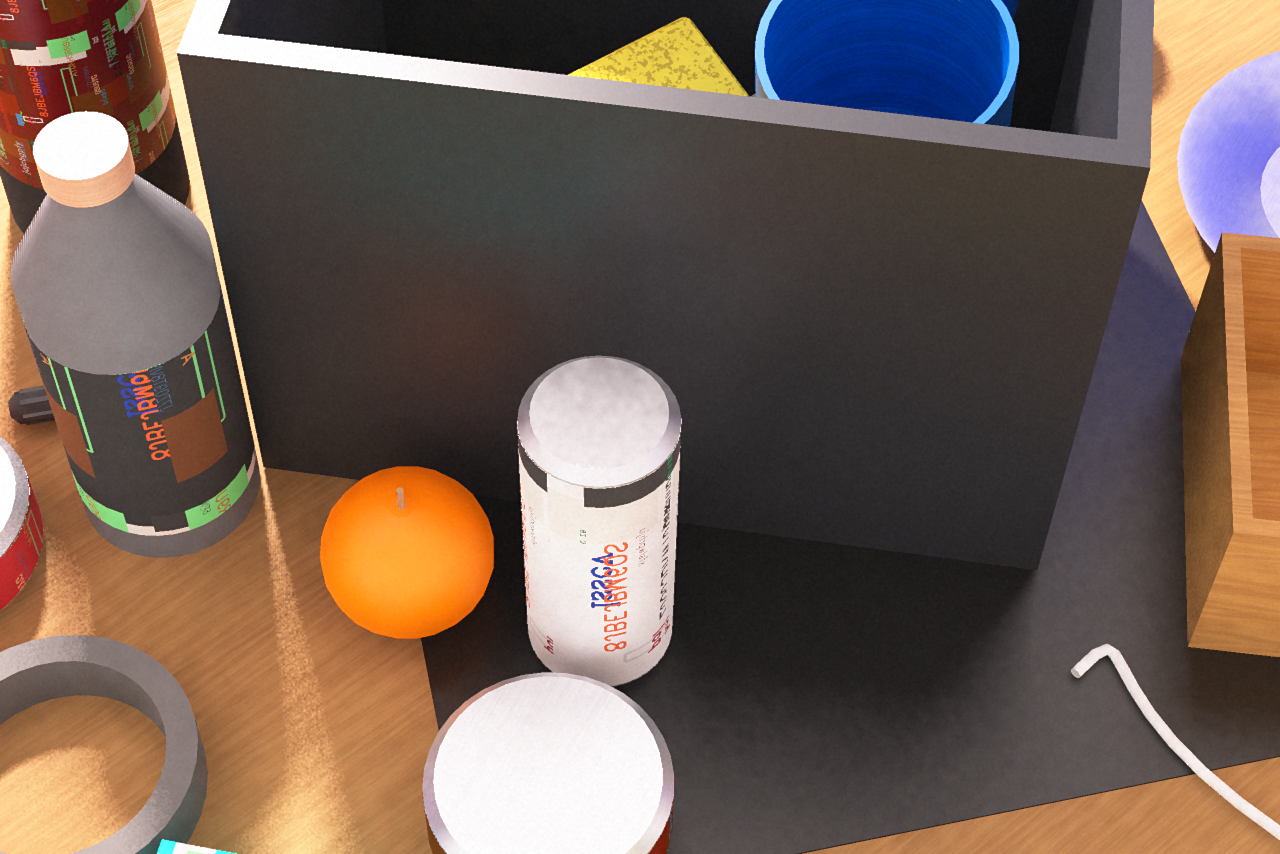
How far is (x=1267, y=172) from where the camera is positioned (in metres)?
0.968

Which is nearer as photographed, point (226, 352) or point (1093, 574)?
point (226, 352)

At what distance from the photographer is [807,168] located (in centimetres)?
69.4

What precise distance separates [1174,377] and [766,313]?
23.1cm

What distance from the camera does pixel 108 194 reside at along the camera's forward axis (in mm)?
719

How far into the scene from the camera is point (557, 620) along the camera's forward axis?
782mm

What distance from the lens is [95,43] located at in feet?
2.789

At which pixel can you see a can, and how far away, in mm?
[599, 516], 723 mm

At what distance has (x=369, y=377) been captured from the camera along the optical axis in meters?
0.815

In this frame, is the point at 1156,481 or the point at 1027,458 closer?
the point at 1027,458

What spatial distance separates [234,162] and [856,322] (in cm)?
21.2

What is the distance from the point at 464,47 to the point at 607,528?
29.3cm

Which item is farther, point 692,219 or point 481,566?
point 481,566

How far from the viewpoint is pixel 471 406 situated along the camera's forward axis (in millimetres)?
820

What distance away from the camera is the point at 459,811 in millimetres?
746

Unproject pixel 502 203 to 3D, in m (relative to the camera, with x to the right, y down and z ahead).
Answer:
(-0.045, -0.073, 0.729)

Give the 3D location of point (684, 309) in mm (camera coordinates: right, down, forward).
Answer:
(15, -40, 757)

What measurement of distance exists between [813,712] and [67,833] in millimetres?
266
